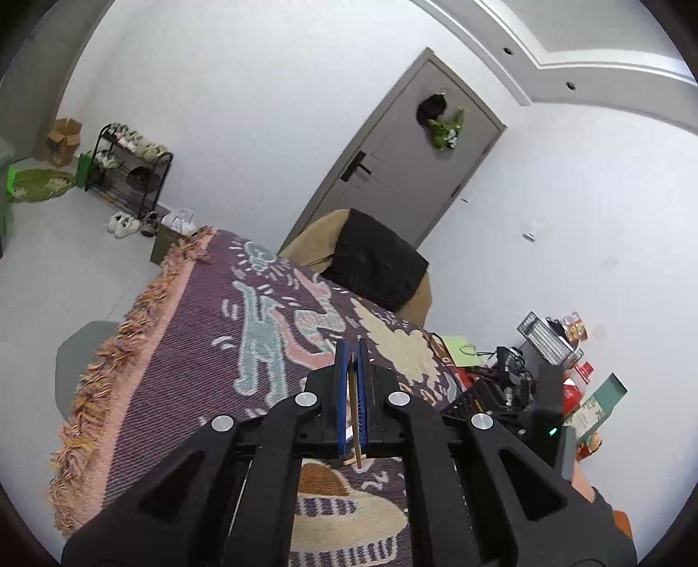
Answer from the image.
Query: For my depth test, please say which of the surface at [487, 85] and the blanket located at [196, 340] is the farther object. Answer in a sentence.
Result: As for the surface at [487, 85] and the blanket located at [196, 340], the farther away is the surface at [487, 85].
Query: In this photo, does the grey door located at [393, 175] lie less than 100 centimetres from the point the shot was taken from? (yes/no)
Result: No.
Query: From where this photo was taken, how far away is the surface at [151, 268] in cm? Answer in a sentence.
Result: The depth of the surface at [151, 268] is 119 centimetres.
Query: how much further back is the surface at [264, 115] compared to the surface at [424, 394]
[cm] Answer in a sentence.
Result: The depth offset of the surface at [264, 115] relative to the surface at [424, 394] is 90 centimetres.
